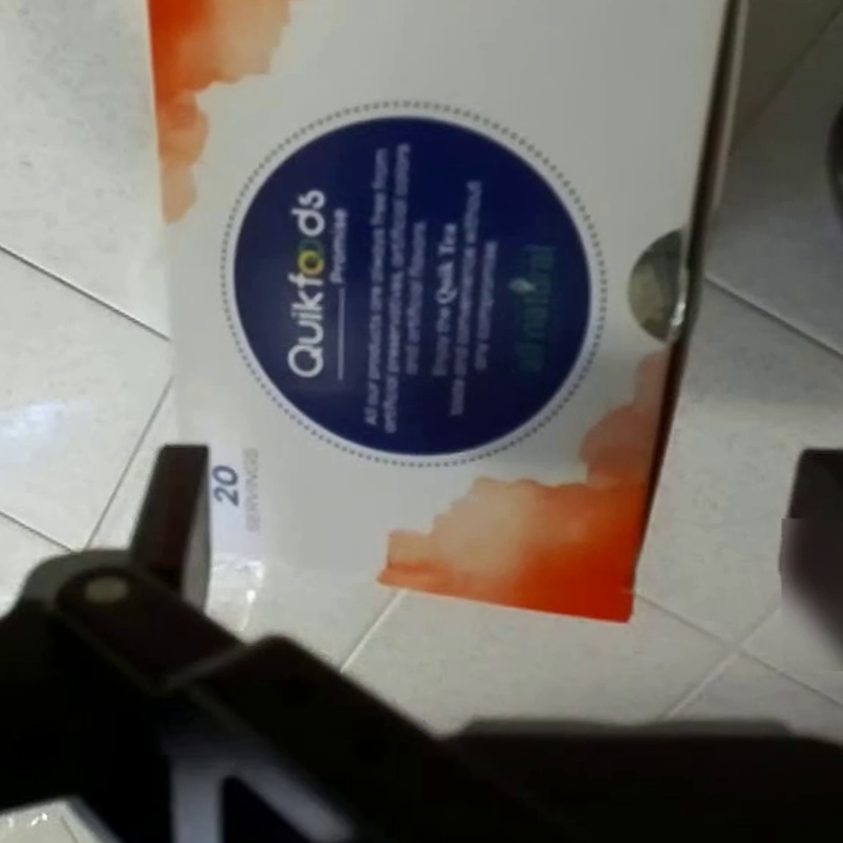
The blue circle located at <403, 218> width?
0.065m
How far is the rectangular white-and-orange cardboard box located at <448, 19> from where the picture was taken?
0.172m
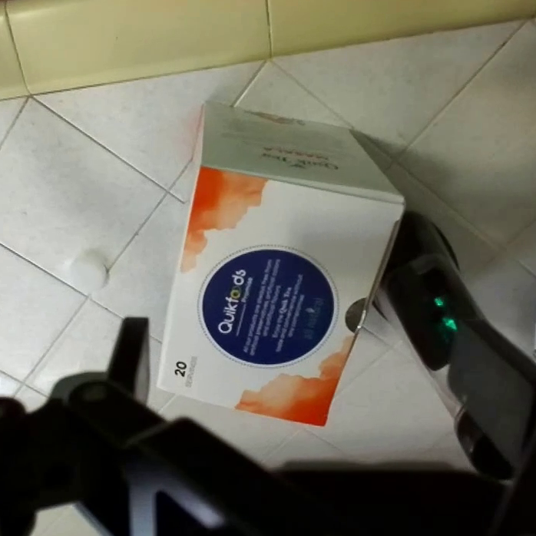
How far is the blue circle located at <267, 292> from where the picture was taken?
0.274m
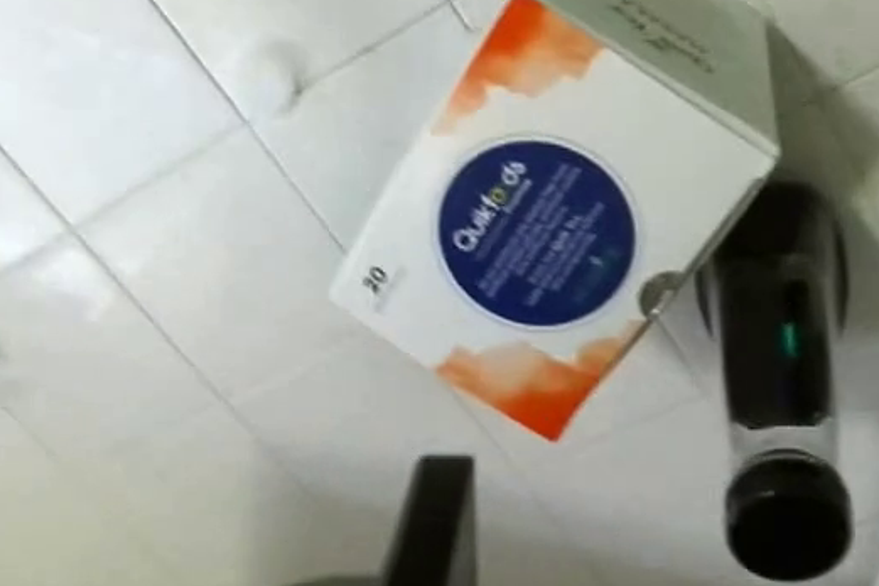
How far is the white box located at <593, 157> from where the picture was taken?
0.385m
